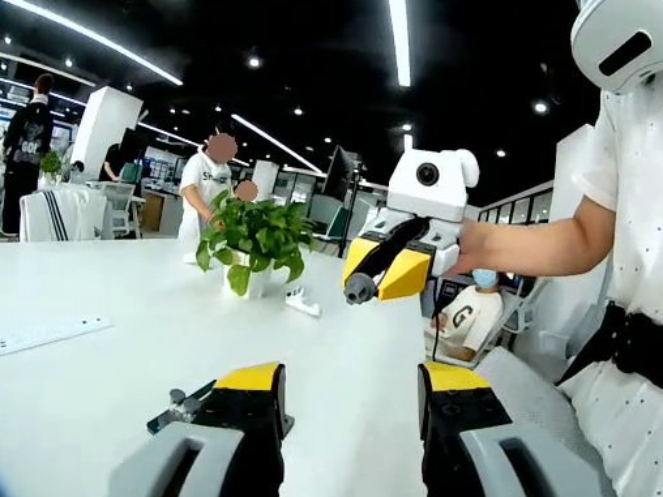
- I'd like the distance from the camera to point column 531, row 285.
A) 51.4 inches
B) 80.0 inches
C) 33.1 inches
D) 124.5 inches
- B
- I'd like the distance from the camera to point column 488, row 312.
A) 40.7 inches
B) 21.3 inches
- A
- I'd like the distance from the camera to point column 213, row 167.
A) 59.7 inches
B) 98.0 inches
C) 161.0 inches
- A
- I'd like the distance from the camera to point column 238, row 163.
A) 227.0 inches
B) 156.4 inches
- A
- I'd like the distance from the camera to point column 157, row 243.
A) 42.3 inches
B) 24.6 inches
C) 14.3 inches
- A
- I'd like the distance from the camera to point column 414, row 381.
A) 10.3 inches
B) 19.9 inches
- B
